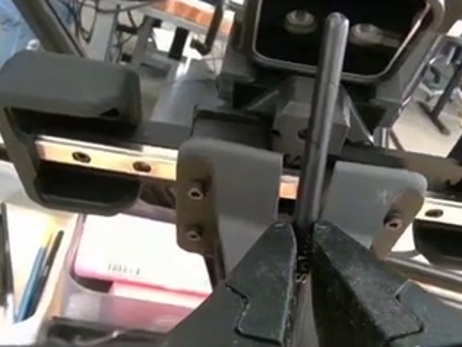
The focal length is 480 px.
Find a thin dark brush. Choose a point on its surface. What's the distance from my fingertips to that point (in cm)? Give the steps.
Where the fingertips would meet: pixel (311, 247), depth ≈ 10.9 cm
Thin dark brush: pixel (315, 126), depth ≈ 10.4 cm
Ahead = object depth − fingertip depth = 10.4 − 10.9 = -0.5 cm
Right of the fingertips ≈ 0.0 cm
Down from the fingertips ≈ -2.7 cm
Straight-line distance = √(ahead² + right² + down²) = √((-0.5)² + 0.0² + (-2.7)²) = 2.7 cm
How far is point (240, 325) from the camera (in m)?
0.061
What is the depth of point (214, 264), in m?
0.162
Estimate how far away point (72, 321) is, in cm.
30.1
